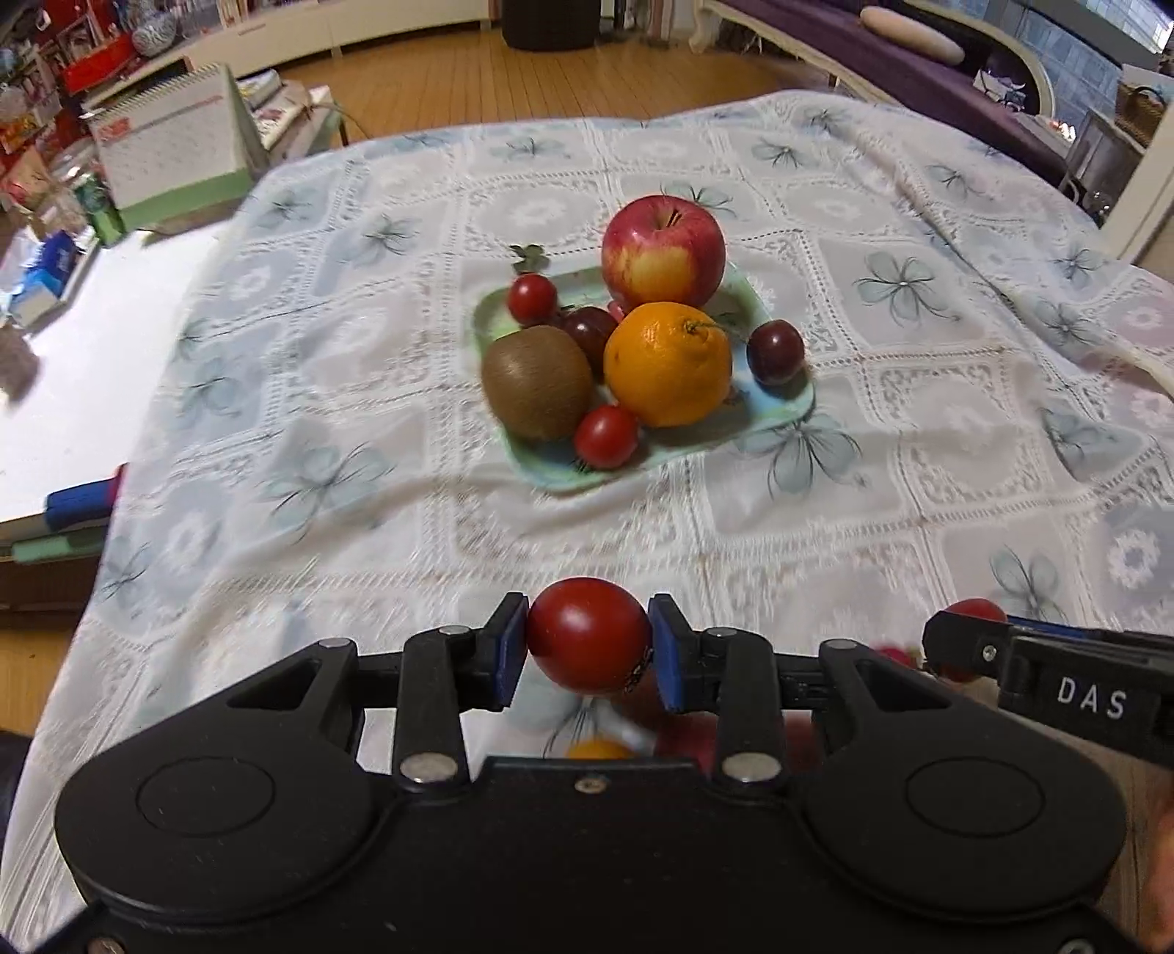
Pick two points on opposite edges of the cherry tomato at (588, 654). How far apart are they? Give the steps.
Real size ≈ 3.2 cm
Edges: (587, 696), (591, 577)
Apparent size = √((591 - 587)² + (696 - 577)²) = 119 px
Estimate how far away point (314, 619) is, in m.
0.236
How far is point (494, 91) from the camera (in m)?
1.439
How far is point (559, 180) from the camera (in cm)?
43.7
